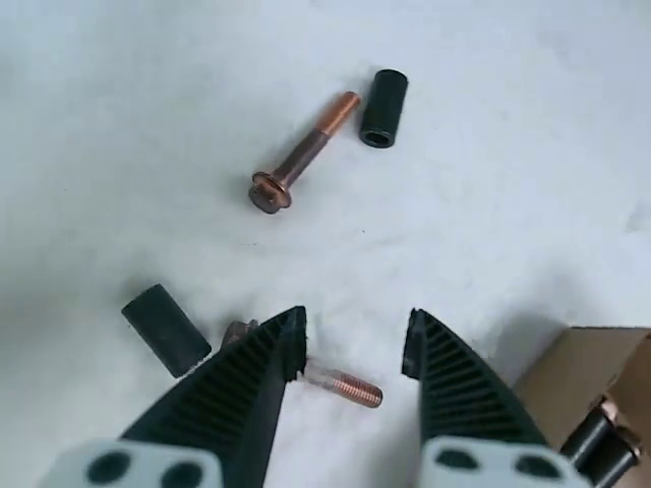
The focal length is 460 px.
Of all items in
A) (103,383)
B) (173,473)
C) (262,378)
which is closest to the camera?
(173,473)

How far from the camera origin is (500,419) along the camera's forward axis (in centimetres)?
8.7

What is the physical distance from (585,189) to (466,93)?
92mm

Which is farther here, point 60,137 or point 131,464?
point 60,137

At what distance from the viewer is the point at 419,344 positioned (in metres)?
0.115

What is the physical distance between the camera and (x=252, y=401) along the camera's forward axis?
0.094m

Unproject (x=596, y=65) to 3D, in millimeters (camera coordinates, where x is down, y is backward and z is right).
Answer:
(-113, -290, 165)

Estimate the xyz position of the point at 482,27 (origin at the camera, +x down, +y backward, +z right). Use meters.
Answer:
(-0.125, -0.266, 0.085)

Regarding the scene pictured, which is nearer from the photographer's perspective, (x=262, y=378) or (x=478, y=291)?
(x=262, y=378)

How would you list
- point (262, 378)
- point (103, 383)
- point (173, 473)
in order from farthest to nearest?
point (103, 383), point (262, 378), point (173, 473)

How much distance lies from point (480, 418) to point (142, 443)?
2.41 inches

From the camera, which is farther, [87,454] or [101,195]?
[101,195]

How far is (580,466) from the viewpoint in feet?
0.707

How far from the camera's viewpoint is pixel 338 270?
21.8 centimetres

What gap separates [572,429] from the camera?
17.7 cm

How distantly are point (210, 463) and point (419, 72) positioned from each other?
0.226 metres

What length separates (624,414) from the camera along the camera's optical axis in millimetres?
251

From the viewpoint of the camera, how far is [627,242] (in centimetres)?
27.6

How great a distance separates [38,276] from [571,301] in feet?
0.855

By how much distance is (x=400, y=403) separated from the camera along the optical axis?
218 mm

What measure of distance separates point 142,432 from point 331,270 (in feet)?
0.459

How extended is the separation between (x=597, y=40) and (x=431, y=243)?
0.608ft

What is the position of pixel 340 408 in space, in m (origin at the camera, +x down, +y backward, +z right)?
(0.075, -0.209, 0.003)
